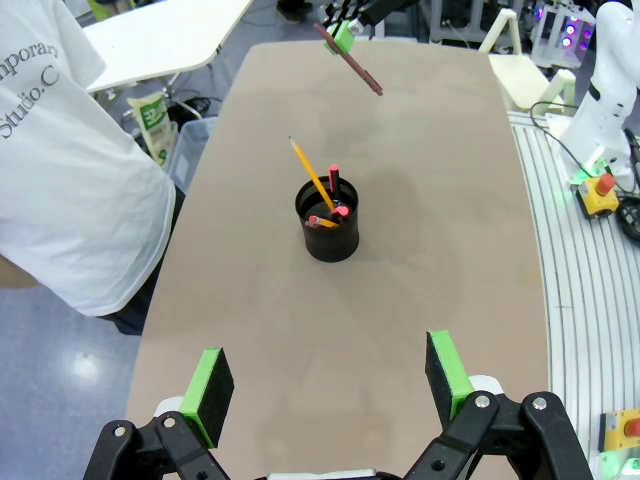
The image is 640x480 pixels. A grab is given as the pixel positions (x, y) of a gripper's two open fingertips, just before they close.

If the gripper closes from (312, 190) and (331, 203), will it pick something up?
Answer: No

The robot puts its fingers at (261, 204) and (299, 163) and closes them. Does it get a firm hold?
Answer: No

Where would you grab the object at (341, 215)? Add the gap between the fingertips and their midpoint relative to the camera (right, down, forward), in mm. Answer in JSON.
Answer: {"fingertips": [[312, 204], [329, 188]], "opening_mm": 34, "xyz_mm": [-1, -66, 471]}

